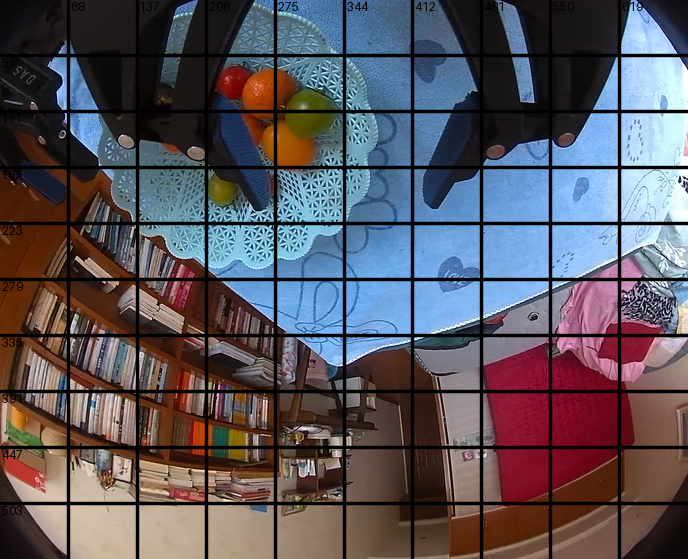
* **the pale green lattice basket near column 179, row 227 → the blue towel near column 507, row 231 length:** 36.3 cm
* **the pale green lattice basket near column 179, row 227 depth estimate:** 21.0 cm
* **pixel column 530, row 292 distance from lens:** 39.6 cm
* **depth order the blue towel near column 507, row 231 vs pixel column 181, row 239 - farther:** the blue towel near column 507, row 231
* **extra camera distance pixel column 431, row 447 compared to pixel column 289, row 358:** 234.3 cm
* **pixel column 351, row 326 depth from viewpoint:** 41.7 cm
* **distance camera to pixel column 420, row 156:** 21.6 cm
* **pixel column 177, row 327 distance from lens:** 111.4 cm
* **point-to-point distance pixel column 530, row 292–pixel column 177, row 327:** 140.2 cm
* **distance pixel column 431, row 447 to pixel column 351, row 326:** 528.6 cm
